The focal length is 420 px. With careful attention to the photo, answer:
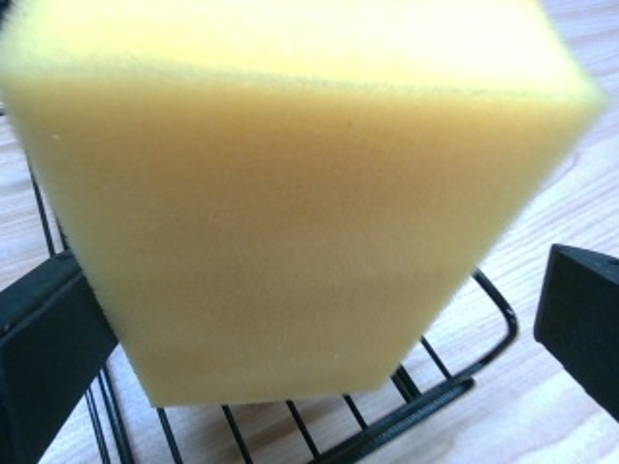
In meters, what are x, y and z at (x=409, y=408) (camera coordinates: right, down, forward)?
(0.029, 0.052, 0.125)

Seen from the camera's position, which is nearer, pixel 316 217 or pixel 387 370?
pixel 316 217

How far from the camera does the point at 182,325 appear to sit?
0.084 meters

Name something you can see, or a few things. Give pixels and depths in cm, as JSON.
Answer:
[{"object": "sponge", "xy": [281, 194], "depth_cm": 5.7}]

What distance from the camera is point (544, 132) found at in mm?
54

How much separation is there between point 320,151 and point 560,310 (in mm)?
66

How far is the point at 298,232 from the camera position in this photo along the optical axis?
6.4 cm

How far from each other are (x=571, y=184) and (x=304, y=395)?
0.712 feet

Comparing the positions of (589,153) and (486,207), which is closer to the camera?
(486,207)

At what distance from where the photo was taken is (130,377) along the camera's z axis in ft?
0.519

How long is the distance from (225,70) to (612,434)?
0.208 meters

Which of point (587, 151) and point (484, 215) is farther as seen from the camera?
point (587, 151)

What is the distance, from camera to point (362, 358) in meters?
0.095

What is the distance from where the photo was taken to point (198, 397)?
0.396 ft

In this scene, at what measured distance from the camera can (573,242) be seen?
230 mm

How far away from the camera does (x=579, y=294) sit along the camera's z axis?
0.082 m

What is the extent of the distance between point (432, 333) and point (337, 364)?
0.348ft

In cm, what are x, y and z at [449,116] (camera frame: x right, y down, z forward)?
(1.6, -1.4, 5.1)
